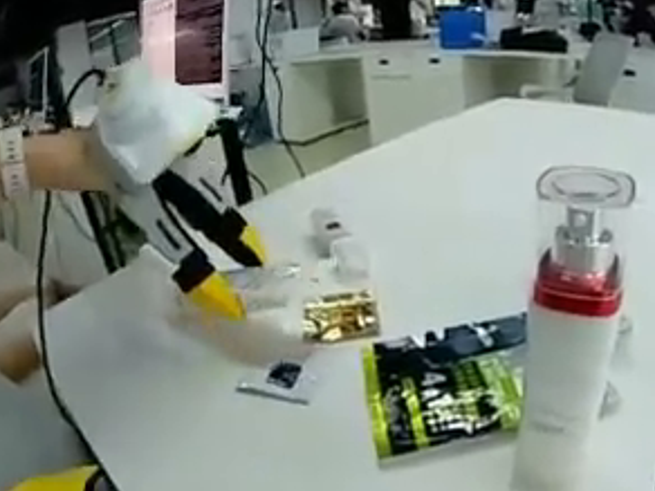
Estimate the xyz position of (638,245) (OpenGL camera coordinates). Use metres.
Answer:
(0.316, 0.002, -0.411)

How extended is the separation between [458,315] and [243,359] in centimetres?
17.8

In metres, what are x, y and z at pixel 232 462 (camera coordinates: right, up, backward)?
(-0.064, -0.137, -0.275)

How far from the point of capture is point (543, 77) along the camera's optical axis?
2760 mm

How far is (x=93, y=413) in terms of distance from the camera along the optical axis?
0.335 m

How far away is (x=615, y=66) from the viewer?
1.669 metres

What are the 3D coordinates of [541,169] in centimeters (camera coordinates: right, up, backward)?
(31.1, 11.5, -63.8)

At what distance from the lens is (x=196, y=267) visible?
0.340 metres

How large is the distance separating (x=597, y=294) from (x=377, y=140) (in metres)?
3.125

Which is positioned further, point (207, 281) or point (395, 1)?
point (395, 1)

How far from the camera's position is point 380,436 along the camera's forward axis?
0.899ft

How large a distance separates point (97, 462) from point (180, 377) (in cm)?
10.0

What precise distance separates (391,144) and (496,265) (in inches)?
18.90

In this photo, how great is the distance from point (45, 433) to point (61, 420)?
29 millimetres

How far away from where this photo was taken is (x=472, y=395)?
0.284 m

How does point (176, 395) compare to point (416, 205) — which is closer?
point (176, 395)

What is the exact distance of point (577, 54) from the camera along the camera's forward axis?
2130 millimetres

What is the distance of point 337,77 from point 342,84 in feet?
0.246

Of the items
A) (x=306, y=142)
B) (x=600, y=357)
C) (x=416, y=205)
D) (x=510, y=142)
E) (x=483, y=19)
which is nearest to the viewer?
(x=600, y=357)

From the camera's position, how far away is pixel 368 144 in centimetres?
354.3

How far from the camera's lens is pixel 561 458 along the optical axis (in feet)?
0.663

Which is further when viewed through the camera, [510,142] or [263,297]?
[510,142]

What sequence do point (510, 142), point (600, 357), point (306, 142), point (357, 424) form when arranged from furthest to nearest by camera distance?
point (306, 142), point (510, 142), point (357, 424), point (600, 357)
